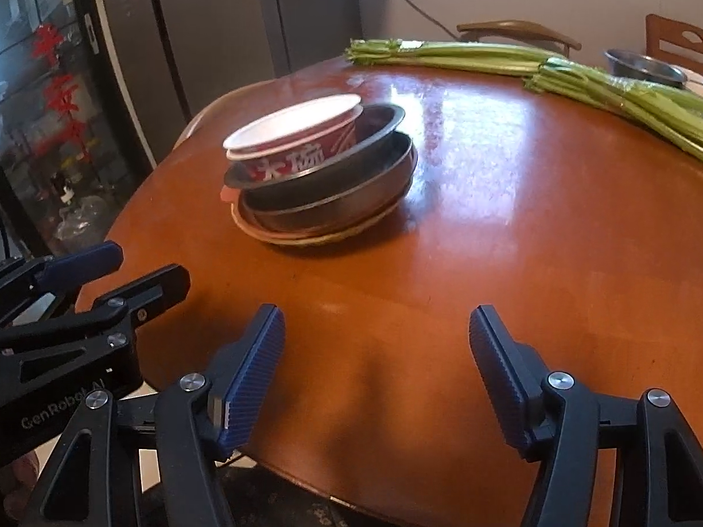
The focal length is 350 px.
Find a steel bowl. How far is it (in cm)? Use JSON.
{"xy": [353, 196], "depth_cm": 22.1}
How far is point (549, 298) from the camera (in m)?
0.209
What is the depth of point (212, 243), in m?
0.281
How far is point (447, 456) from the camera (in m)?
0.143
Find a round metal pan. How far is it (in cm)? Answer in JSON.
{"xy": [372, 119], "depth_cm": 26.4}
